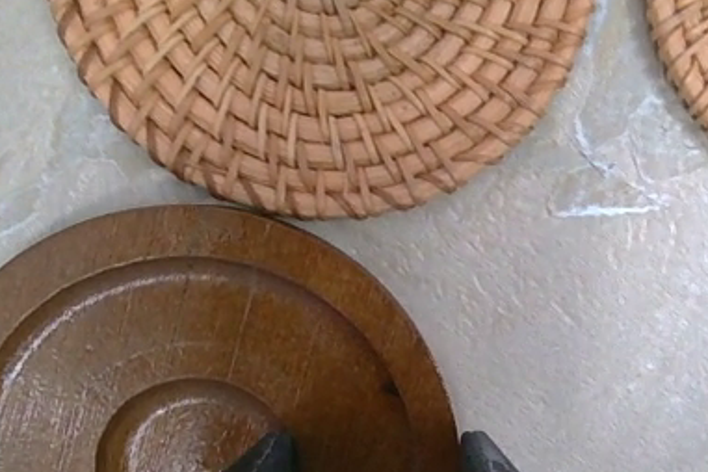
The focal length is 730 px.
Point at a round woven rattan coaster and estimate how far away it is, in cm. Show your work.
Pixel: (318, 43)
Endpoints: (67, 46), (576, 46)
Apparent size = 576 - 67 = 509 px
True size ≈ 10.0 cm
Distance from the camera = focal length * true size / apparent size = 730 * 10.0 / 509 = 14.3 cm
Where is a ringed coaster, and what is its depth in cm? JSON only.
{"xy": [153, 339], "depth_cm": 14.3}
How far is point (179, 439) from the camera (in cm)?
14.9
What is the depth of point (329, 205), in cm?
14.6
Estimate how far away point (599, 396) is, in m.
0.161
